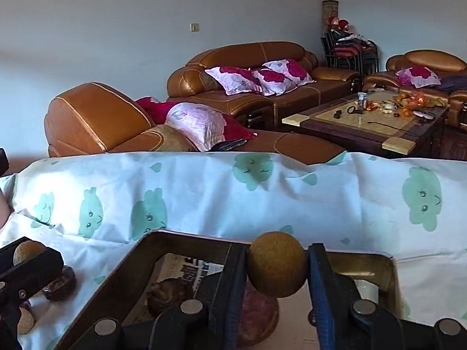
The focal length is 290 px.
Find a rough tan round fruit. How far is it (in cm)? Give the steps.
Position in the image: (277, 260)
Endpoints: (277, 231), (277, 297)
Size in pixels = 297 - 231 = 66 px
Real size: about 2.7 cm
Distance = focal length * real size / size in pixels = 290 * 2.7 / 66 = 11.9 cm
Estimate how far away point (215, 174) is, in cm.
28.9
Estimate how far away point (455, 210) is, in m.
0.24
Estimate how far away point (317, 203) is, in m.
0.26
